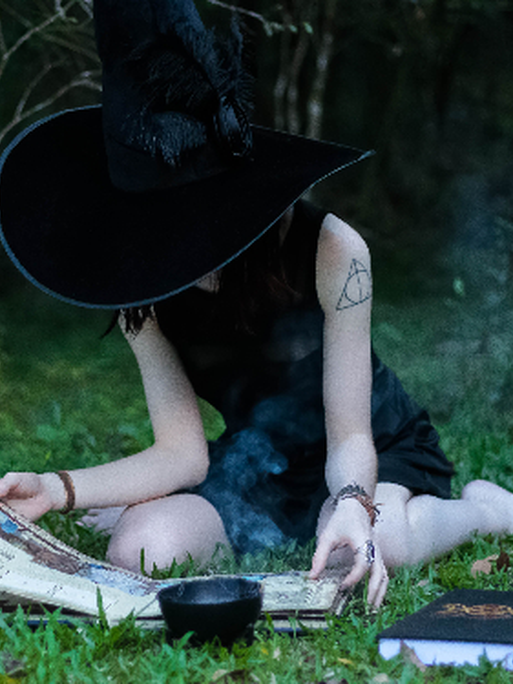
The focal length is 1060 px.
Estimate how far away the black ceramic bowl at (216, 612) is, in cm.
207.6
